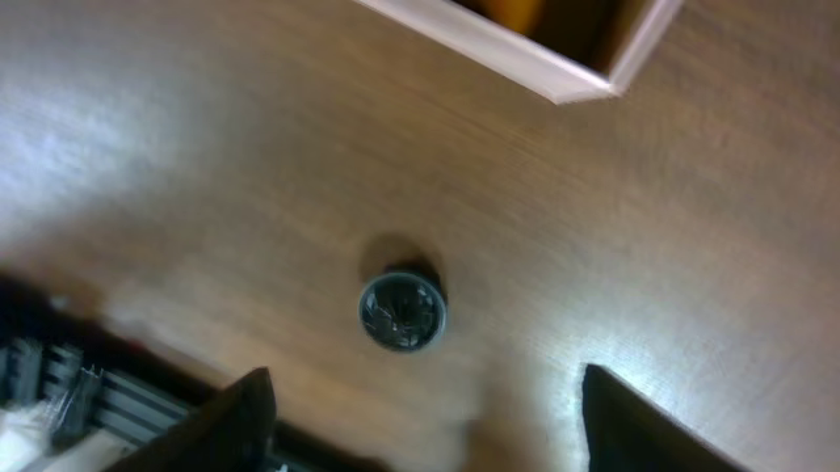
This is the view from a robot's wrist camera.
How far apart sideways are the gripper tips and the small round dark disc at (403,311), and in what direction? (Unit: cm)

left: 0.8 centimetres

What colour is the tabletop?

Brown

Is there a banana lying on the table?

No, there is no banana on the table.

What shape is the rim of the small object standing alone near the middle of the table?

Round

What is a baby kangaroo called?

A joey

